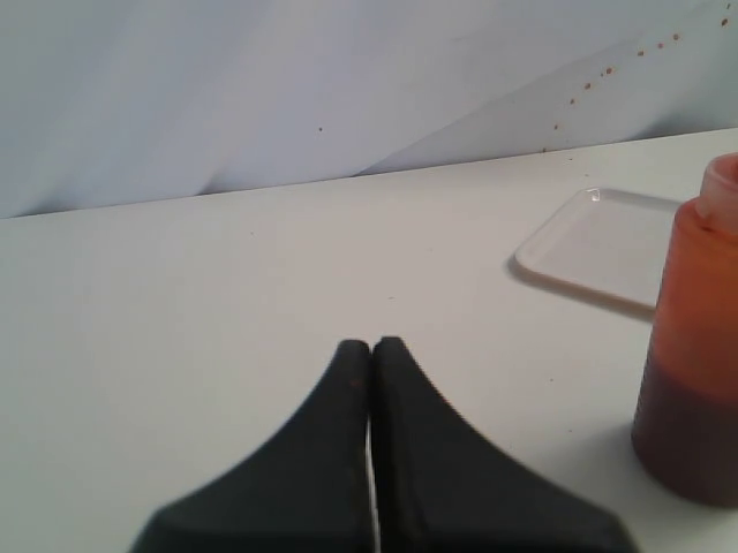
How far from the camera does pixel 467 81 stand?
0.681 m

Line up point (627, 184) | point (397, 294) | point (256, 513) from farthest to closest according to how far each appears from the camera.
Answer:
point (627, 184) → point (397, 294) → point (256, 513)

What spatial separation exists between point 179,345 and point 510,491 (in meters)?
0.428

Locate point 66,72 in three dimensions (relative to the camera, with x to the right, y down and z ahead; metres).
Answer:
(-0.332, -0.199, 0.635)

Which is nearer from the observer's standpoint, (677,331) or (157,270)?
(677,331)

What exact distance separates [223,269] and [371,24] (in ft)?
1.038

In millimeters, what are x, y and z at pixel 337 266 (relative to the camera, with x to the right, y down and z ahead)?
(-28, 15, 539)

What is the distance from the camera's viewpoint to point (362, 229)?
599mm

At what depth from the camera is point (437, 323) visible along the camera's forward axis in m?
0.450

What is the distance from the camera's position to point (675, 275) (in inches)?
10.39

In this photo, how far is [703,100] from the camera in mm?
736

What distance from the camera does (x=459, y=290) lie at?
484 millimetres

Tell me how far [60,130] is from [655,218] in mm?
659

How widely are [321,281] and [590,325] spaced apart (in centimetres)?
23.0

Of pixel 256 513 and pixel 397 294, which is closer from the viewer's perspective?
pixel 256 513

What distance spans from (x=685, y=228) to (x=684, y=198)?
0.392m

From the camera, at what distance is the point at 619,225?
55.4cm

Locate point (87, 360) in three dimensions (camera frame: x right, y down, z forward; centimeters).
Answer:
(-22.0, 8.6, 45.2)

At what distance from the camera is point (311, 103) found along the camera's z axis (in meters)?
0.677

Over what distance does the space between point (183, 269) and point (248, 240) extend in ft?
0.244

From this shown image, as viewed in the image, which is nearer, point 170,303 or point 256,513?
point 256,513

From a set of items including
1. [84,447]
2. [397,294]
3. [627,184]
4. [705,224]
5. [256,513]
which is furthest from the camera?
[627,184]

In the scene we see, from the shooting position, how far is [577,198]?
606 millimetres
